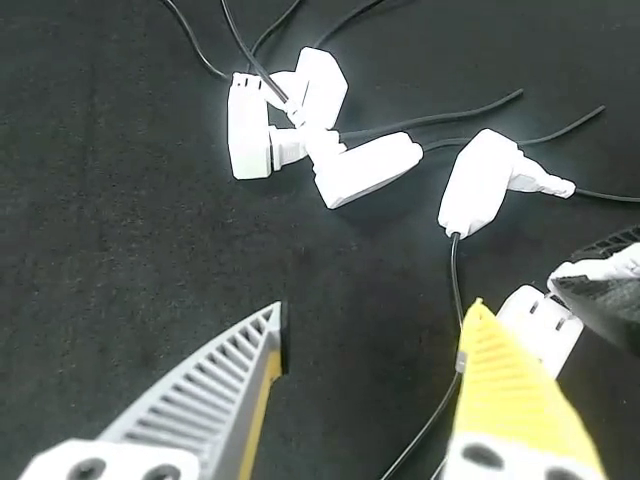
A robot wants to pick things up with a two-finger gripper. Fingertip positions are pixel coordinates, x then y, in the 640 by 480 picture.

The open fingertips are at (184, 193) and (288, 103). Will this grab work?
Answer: No

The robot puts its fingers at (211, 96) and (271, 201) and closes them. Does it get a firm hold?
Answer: Yes

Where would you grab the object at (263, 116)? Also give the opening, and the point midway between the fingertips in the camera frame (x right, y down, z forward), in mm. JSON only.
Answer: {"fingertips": [[214, 139], [362, 117]], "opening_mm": 85, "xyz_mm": [-11, -60, 258]}

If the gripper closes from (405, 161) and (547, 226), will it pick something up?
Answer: No

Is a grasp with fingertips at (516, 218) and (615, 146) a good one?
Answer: No

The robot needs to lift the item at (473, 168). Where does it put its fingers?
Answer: [[448, 147], [519, 225]]

